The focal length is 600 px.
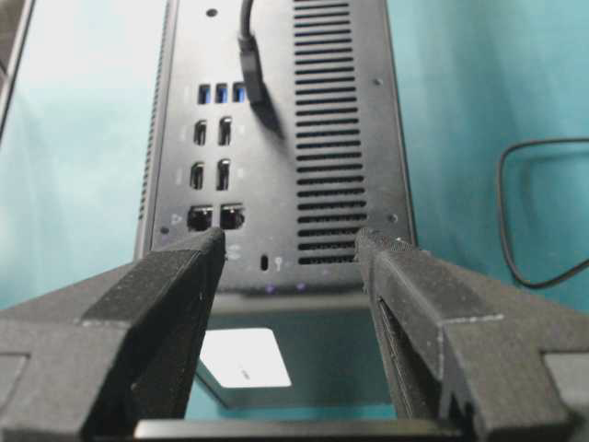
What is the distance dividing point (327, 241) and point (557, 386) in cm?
17.9

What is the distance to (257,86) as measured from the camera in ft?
0.90

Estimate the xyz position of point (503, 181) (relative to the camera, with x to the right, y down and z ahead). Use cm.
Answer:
(16.6, -3.7, 46.6)

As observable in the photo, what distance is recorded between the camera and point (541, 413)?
67 millimetres

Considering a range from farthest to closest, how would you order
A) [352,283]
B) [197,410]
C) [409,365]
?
1. [197,410]
2. [352,283]
3. [409,365]

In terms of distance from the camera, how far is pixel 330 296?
0.24 meters

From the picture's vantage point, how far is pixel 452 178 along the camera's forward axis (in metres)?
0.47

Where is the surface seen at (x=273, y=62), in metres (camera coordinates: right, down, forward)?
(-0.008, -0.083, 0.295)

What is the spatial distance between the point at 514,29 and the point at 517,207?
0.19 m

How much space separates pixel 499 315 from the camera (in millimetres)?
85

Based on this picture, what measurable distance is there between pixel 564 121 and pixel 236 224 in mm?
344

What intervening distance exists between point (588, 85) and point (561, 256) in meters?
0.17

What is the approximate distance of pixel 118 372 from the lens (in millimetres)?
74

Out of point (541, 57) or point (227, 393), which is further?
point (541, 57)

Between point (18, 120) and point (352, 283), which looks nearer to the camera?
point (352, 283)

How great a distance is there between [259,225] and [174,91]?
0.09 metres

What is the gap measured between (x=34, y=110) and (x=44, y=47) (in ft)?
0.25

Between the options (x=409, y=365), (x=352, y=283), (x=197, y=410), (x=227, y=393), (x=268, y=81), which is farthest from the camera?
(x=197, y=410)

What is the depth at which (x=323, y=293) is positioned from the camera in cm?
24.0

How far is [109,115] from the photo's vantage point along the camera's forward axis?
0.53 m

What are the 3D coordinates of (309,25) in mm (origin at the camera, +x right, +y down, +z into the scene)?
(10, -104, 304)

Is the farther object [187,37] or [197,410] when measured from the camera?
[197,410]

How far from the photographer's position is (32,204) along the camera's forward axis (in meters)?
0.50
